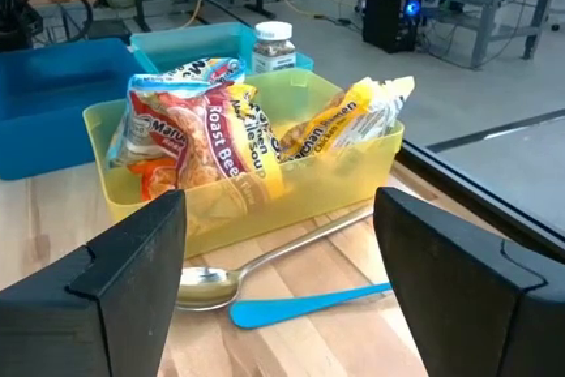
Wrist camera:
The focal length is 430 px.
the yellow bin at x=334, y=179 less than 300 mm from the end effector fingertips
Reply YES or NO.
YES
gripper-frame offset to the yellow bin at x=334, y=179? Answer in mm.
right 59 / down 98 / forward 220
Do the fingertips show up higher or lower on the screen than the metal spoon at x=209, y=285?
higher
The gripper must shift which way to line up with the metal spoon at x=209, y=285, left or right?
left
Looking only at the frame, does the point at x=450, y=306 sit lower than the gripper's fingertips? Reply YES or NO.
YES
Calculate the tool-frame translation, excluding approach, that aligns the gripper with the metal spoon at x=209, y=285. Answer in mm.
left 38 / down 135
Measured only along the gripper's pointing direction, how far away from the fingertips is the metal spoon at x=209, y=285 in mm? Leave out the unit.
135
